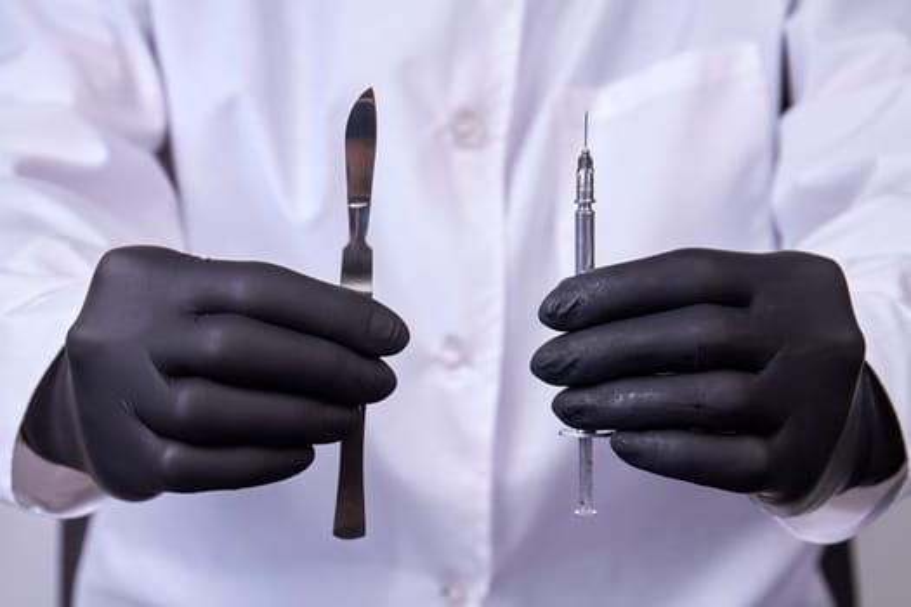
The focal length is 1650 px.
Range to the black latex glove at (207, 375)?
[a] 2431 millimeters
[b] 1215 millimeters
[c] 607 millimeters
Answer:
[c] 607 millimeters
Can you tell me which is farther away, the spot at (389, 330) or the spot at (488, 125)?
[a] the spot at (389, 330)
[b] the spot at (488, 125)
Answer:
[b] the spot at (488, 125)
Pick the farther one: the syringe barrel at (585, 238) or the spot at (255, 99).
[a] the spot at (255, 99)
[b] the syringe barrel at (585, 238)
Answer:
[a] the spot at (255, 99)
Checking: how far is the syringe at (585, 266) from my camera right now?
[a] 615 millimeters
[b] 1227 millimeters
Answer:
[a] 615 millimeters
Range to the spot at (814, 25)?
[a] 823 millimeters
[b] 1508 millimeters
[c] 450 millimeters
Answer:
[a] 823 millimeters
How far off is the syringe barrel at (585, 238) from the black latex glove at (207, 375)?
[a] 214 millimeters
[b] 148 millimeters
[c] 308 millimeters
[d] 445 millimeters
Answer:
[b] 148 millimeters
